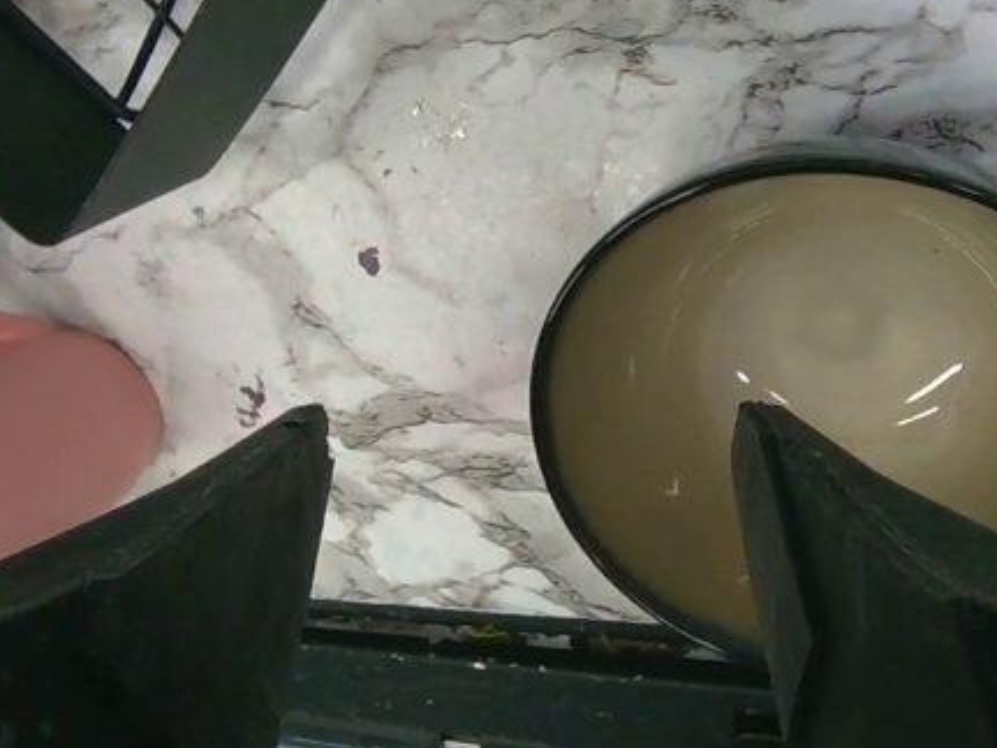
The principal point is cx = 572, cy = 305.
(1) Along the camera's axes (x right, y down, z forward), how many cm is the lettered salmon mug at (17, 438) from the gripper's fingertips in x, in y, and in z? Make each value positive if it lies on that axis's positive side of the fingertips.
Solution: -16.5, 2.2, 12.7
